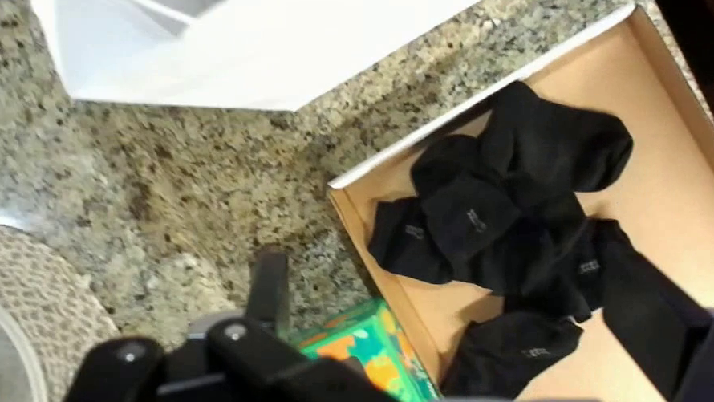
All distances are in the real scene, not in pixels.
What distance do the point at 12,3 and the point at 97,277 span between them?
272mm

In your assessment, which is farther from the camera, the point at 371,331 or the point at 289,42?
the point at 371,331

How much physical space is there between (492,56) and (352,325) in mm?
293

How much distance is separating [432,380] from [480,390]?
0.172 feet

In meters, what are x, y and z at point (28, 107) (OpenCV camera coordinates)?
(-0.318, -0.091, 0.564)

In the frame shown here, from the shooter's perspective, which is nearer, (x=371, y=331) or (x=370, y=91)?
(x=371, y=331)

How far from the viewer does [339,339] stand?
0.554 m

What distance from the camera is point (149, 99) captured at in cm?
36.1

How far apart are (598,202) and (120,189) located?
0.457 m

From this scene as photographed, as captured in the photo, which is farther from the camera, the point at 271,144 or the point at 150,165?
the point at 271,144

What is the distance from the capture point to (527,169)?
55.2 cm

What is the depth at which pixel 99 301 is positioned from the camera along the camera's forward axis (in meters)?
0.570

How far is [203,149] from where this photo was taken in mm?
655

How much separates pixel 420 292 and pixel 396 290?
2.9 centimetres

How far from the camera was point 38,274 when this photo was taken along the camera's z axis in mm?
576

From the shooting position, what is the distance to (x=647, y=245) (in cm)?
56.9

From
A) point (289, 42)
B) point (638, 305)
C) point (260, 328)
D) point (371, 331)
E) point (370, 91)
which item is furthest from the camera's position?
point (370, 91)

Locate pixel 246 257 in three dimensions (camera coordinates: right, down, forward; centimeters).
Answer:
(-12.3, 6.3, 65.2)

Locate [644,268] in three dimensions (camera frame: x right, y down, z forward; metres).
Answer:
(0.070, 0.017, 0.145)

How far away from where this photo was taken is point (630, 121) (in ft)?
1.834

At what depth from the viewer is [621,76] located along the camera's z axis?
1.826 feet

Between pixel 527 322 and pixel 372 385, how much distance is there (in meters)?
0.525

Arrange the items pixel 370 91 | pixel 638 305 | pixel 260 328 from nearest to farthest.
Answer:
pixel 260 328, pixel 638 305, pixel 370 91
